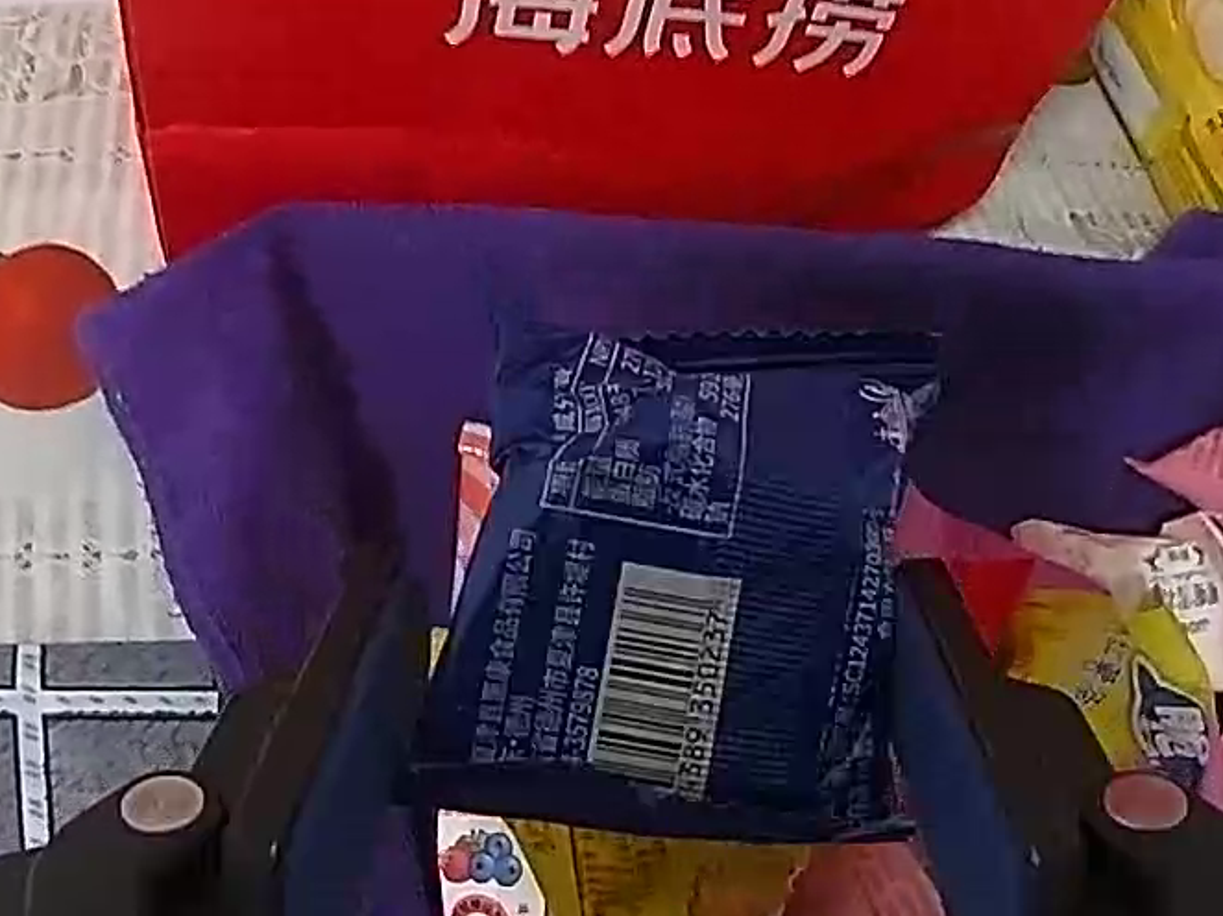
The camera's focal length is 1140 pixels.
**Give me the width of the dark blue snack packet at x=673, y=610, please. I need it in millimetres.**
44 millimeters

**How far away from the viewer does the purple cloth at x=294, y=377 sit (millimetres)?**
222 millimeters

